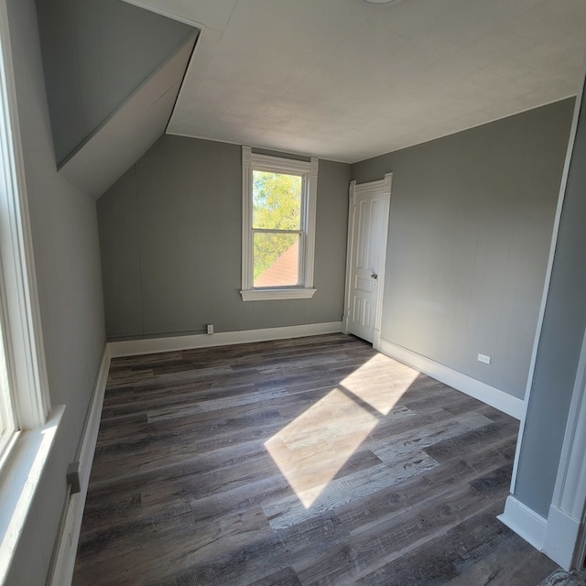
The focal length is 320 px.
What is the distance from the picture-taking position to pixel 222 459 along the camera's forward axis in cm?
214

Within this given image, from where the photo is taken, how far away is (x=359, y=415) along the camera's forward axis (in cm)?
274

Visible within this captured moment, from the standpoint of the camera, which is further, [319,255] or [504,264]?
[319,255]

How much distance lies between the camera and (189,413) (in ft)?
8.80

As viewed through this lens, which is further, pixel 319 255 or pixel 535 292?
pixel 319 255

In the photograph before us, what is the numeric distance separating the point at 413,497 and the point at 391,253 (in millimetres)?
2833

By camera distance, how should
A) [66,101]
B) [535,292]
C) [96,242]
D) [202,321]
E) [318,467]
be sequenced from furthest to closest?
[202,321] → [96,242] → [535,292] → [318,467] → [66,101]

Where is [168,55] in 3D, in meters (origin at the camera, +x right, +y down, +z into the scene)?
(-0.68, -1.30, 1.76)

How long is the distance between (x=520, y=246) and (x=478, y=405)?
1.47 meters

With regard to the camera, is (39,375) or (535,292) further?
(535,292)

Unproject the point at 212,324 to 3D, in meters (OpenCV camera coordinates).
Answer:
(-1.04, 0.41, 4.21)

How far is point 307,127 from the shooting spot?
323 centimetres

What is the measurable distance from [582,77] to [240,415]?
2.86m

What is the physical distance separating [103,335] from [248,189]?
240 centimetres

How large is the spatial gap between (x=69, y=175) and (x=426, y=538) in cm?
285

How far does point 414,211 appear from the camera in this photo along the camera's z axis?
3725 mm

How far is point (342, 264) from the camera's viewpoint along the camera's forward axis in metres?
4.96

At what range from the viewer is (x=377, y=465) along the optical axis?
2.13 metres

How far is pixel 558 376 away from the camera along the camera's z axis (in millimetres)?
1494

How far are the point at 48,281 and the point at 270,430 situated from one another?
1.78 m

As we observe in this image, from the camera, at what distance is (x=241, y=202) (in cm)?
409

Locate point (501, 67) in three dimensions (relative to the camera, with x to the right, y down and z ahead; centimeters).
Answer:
(128, -139, 199)

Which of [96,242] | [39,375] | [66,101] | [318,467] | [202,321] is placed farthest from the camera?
[202,321]
